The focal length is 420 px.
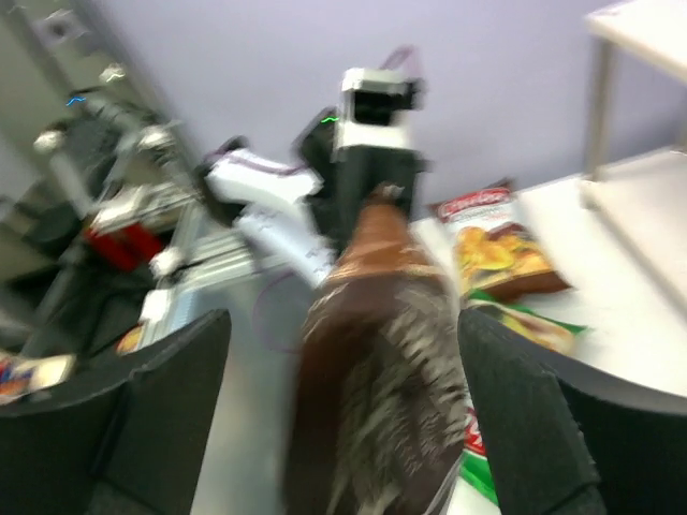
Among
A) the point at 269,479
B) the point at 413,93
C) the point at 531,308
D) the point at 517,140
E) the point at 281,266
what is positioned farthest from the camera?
the point at 281,266

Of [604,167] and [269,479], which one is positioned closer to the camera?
[269,479]

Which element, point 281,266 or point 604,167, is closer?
point 604,167

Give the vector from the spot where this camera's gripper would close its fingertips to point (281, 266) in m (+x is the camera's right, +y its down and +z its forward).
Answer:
(-0.152, -0.009, 0.834)

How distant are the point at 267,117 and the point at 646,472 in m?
0.822

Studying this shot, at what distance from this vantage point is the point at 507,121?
32.79 inches

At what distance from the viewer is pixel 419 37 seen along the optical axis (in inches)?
28.07

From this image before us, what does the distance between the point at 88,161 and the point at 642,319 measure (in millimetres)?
972

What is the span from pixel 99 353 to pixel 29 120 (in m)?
1.242

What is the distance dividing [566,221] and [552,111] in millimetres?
223

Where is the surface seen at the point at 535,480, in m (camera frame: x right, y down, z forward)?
(0.040, 0.047, 0.090)

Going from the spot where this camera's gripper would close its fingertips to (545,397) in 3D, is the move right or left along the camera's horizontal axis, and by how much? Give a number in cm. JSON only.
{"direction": "right", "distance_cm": 4.2}

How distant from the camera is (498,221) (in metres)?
0.744

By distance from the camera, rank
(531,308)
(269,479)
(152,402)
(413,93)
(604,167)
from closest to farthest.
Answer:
(152,402) → (413,93) → (269,479) → (531,308) → (604,167)

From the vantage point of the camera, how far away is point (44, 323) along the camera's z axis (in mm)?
2239

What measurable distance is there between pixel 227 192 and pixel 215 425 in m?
0.423

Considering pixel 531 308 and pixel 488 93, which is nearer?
pixel 531 308

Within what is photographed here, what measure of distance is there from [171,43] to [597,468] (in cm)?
81.4

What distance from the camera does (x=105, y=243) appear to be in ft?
8.091

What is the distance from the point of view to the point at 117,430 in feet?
0.251

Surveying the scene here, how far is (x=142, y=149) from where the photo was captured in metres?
0.843

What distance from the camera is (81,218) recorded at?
189.1 centimetres

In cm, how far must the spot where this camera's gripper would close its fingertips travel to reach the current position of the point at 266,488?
59.8

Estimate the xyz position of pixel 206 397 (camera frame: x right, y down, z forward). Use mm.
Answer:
(-42, 40, 124)

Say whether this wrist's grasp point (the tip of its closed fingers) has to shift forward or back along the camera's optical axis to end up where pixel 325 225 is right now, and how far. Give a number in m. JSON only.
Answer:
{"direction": "forward", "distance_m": 0.330}

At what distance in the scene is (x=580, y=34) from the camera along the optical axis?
725 millimetres

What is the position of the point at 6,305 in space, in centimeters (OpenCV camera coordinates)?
(-170.8, 21.6, 208.2)
